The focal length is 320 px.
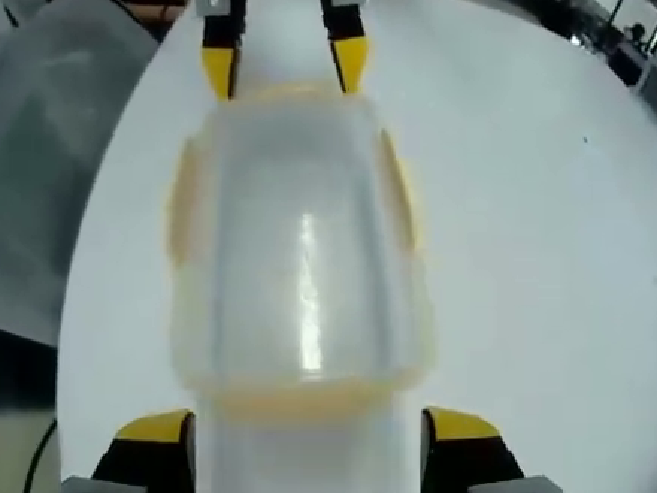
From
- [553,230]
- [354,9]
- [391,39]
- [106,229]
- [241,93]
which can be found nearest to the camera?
[354,9]

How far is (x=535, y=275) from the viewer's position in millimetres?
217

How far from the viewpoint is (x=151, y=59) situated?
0.348 m

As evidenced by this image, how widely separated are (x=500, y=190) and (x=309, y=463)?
10.29 inches

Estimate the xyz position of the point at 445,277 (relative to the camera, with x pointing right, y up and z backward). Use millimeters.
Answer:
(82, -21, -211)

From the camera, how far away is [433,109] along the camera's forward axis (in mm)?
295

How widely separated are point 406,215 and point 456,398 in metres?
0.133

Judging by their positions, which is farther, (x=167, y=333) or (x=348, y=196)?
(x=348, y=196)

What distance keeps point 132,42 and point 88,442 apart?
47.4 centimetres

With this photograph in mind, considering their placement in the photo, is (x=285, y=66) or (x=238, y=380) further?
(x=285, y=66)

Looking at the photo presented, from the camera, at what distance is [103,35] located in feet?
0.868

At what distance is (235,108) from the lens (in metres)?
0.277

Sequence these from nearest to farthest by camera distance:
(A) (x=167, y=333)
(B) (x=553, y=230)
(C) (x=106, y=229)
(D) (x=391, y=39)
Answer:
(A) (x=167, y=333) → (C) (x=106, y=229) → (B) (x=553, y=230) → (D) (x=391, y=39)

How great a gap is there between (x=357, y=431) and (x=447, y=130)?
270 mm

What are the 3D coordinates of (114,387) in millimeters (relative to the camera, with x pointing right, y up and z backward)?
(-140, -92, -158)

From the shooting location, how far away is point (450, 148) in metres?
0.269

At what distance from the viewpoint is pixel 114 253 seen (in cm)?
20.2

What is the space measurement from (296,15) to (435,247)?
0.414 meters

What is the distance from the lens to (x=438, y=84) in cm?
32.0

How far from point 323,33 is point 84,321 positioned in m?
0.428

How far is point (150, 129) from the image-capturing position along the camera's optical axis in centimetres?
26.3

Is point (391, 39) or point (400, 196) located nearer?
point (400, 196)

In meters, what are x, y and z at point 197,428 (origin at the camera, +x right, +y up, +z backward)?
(-0.077, -0.109, -0.155)
